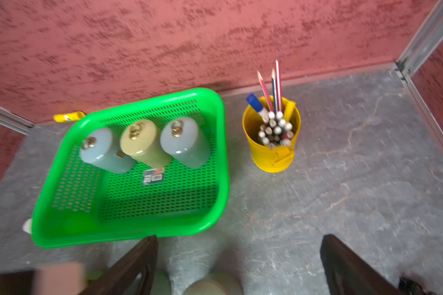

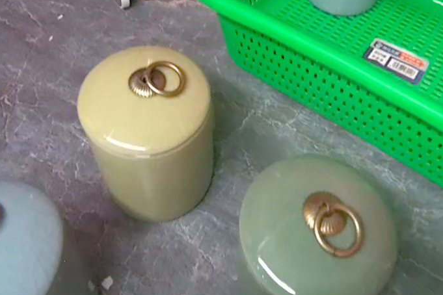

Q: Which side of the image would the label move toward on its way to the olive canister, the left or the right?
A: left
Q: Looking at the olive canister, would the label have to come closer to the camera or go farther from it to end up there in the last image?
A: closer
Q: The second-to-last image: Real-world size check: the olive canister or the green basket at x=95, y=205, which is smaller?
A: olive canister
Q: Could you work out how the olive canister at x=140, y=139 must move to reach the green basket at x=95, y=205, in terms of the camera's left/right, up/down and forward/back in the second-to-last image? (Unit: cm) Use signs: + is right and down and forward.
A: (-13.8, 14.2, 5.9)
